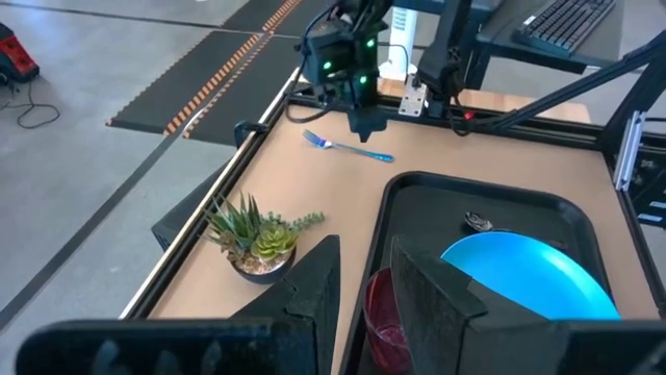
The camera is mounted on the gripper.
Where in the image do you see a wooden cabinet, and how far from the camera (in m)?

Not in frame

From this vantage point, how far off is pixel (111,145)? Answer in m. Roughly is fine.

2.33

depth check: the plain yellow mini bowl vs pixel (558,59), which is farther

Not in this picture

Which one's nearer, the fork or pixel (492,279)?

pixel (492,279)

